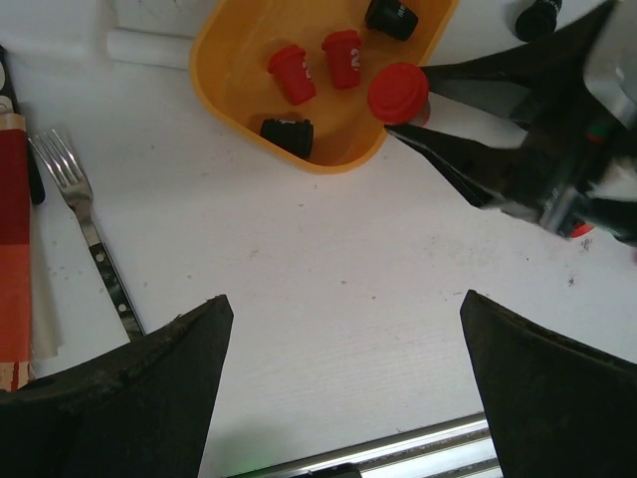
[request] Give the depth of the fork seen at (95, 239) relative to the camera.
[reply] I'd say 33.4 centimeters.
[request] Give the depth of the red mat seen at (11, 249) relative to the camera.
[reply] I'd say 30.6 centimeters.
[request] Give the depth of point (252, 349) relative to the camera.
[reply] I'd say 35.2 centimeters.
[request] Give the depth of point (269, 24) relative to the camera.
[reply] I'd say 35.9 centimeters.
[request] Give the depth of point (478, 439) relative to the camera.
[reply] I'd say 37.6 centimeters.
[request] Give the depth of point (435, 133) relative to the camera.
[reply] I'd say 21.3 centimeters.
